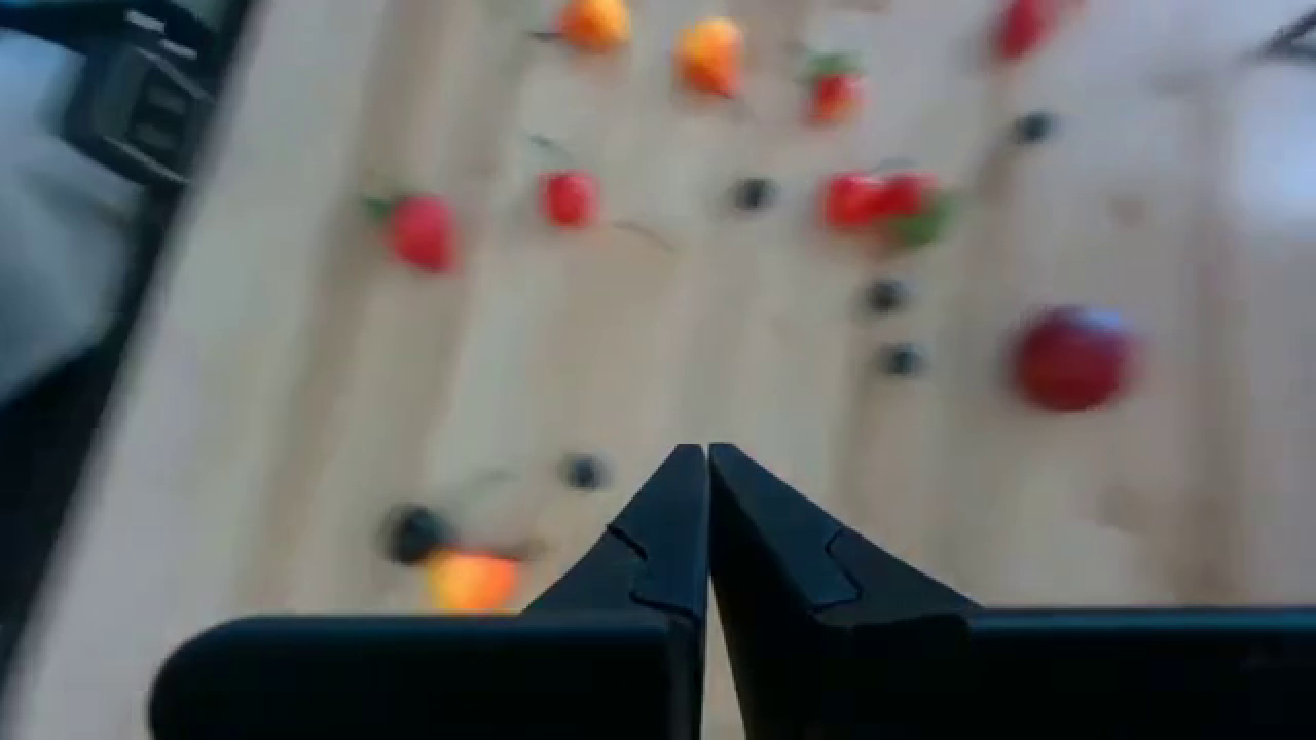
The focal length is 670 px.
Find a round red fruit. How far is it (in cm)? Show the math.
Pixel: (568, 186)
Edges: (570, 171), (570, 227)
Size in pixels = 227 - 171 = 56 px
True size: about 2.5 cm
Depth = focal length * true size / size in pixels = 670 * 2.5 / 56 = 29.9 cm
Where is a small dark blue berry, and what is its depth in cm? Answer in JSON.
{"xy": [1035, 126], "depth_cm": 33.4}
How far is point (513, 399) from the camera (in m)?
0.30
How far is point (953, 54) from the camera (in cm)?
34.3
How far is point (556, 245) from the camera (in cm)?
31.6
